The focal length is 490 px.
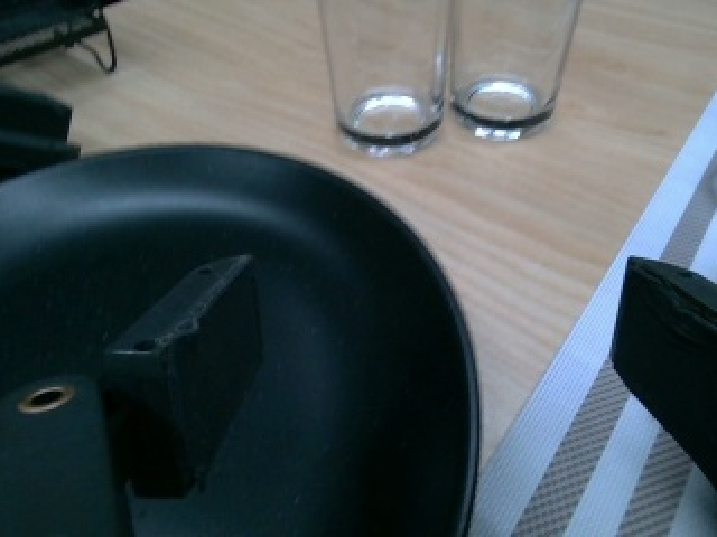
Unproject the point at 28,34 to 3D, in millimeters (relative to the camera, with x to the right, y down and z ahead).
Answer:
(-203, -144, 314)

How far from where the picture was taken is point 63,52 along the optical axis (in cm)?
36.1

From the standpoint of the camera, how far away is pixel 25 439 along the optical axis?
0.188ft

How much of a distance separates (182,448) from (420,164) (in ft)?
0.649

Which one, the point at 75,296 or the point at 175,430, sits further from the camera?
the point at 75,296

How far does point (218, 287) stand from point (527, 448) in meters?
0.109

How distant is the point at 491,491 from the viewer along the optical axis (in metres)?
0.137

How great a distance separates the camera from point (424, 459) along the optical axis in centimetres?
11.7

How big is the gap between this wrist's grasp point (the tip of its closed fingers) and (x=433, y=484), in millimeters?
43

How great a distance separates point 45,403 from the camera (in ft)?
0.216

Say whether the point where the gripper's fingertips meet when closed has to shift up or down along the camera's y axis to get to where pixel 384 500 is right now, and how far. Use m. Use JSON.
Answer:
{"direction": "down", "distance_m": 0.050}

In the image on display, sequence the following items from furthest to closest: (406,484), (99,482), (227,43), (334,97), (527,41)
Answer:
(227,43), (334,97), (527,41), (406,484), (99,482)

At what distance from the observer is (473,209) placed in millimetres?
218

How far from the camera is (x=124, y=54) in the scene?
0.353 meters

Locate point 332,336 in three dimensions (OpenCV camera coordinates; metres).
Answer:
(-0.008, 0.022, 0.155)

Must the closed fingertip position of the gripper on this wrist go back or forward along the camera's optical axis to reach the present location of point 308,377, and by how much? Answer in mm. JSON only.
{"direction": "forward", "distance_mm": 38}

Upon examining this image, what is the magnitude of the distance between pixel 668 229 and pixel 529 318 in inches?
3.25

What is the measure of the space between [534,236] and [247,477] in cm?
14.5

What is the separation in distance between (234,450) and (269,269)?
65 mm

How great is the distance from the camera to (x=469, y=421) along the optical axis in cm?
11.4

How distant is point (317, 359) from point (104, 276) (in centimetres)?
8.9

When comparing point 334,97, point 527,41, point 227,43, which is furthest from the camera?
point 227,43

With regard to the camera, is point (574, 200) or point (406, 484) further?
point (574, 200)

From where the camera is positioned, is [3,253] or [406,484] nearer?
[406,484]

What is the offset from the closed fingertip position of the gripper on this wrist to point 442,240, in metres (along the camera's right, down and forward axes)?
(0.019, -0.018, 0.095)

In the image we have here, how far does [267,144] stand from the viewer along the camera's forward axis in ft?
0.873

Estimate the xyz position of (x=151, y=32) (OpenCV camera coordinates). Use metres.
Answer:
(-0.154, -0.177, 0.375)
